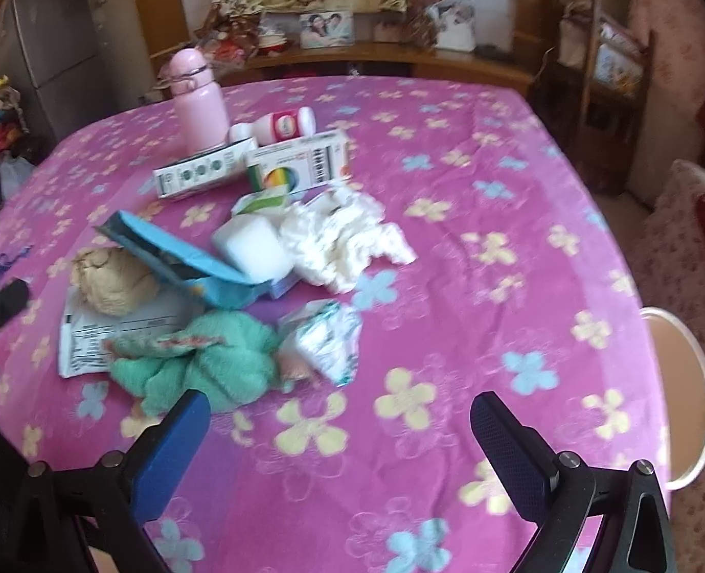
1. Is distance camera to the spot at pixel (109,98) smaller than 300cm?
yes
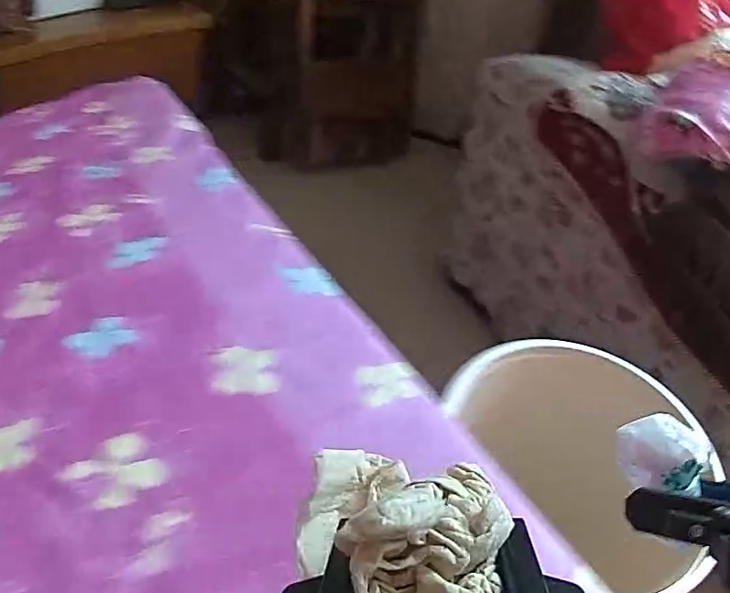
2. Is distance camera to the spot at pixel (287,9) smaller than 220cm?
yes
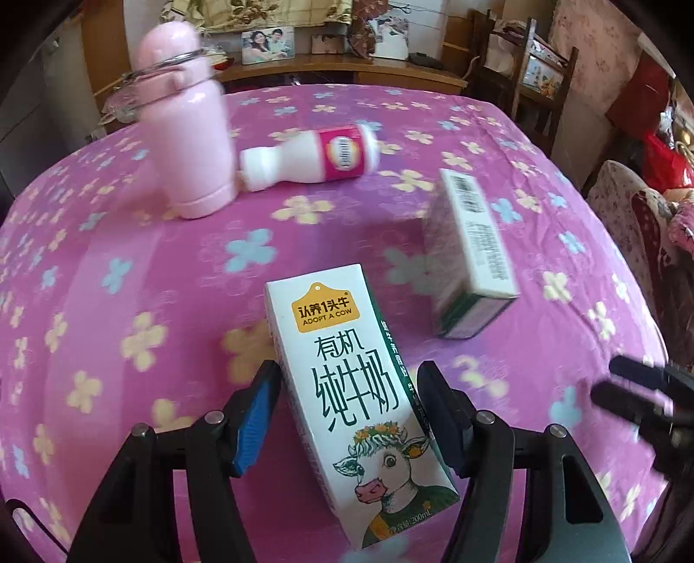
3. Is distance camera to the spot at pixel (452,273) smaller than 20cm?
yes
